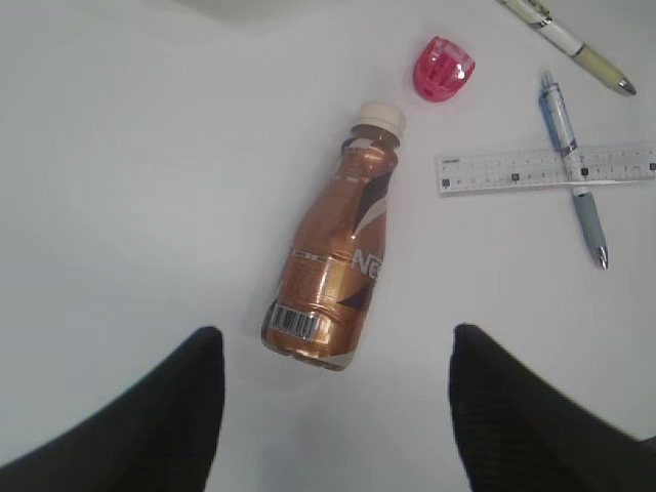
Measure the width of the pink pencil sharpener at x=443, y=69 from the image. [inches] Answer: Probably around 1.4 inches.
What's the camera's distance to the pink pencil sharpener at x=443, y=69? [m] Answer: Somewhere near 0.350 metres.
